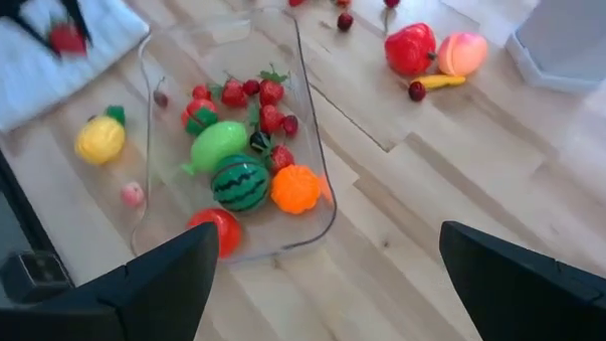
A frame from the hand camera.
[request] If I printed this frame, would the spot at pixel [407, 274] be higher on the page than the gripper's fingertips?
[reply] no
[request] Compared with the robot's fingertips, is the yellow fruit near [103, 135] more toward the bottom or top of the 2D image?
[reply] top
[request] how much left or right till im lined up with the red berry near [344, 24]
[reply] right: 3.8 centimeters
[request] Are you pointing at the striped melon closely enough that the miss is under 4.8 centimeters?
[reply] no
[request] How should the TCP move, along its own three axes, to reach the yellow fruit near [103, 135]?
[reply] left: 25.2 centimeters, down: 3.2 centimeters, forward: 28.0 centimeters
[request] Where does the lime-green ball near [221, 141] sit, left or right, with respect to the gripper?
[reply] left
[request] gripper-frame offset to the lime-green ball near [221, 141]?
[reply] left: 10.5 centimeters, down: 3.3 centimeters, forward: 25.3 centimeters
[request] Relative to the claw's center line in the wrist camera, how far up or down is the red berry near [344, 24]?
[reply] up: 9.5 centimeters
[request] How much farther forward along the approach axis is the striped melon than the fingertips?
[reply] 20.6 centimeters
